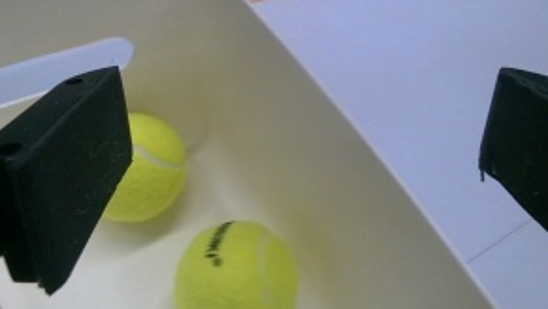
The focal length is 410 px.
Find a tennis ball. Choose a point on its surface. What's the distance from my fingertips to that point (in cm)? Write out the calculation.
Where the fingertips would meet: pixel (298, 104), depth ≈ 10.8 cm
Tennis ball: pixel (238, 268), depth ≈ 19.9 cm
Forward = object depth − fingertip depth = 19.9 − 10.8 = 9.1 cm
Right of the fingertips ≈ -2.5 cm
Down from the fingertips ≈ 7.6 cm
Distance = √(forward² + right² + down²) = √(9.1² + (-2.5)² + 7.6²) = 12.1 cm
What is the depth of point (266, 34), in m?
0.18
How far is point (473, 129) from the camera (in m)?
0.36
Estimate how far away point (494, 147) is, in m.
0.09
